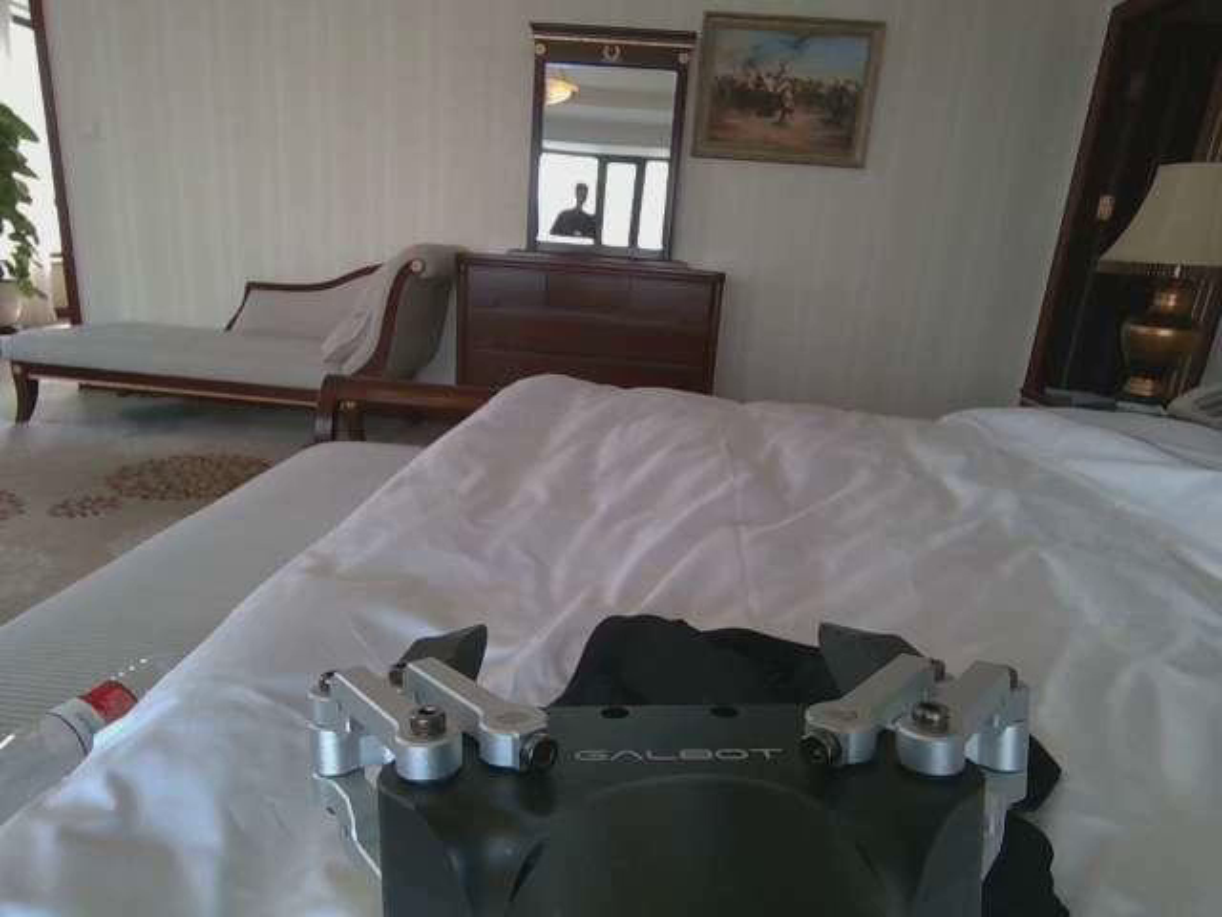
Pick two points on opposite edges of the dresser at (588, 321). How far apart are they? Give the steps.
Physical size ≈ 111.2 cm
Edges: (458, 318), (717, 325)
Apparent size = √((717 - 458)² + (325 - 318)²) = 259 px
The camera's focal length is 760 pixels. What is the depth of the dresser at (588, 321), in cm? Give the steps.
Distance from the camera = focal length · physical size / apparent size = 760 · 111.2 / 259 = 326.3 cm
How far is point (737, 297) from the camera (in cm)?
360.2
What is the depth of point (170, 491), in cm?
262.5
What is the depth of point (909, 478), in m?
1.234
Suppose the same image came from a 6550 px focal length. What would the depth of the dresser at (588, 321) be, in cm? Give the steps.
Distance from the camera = focal length · physical size / apparent size = 6550 · 111.2 / 259 = 2812.2 cm
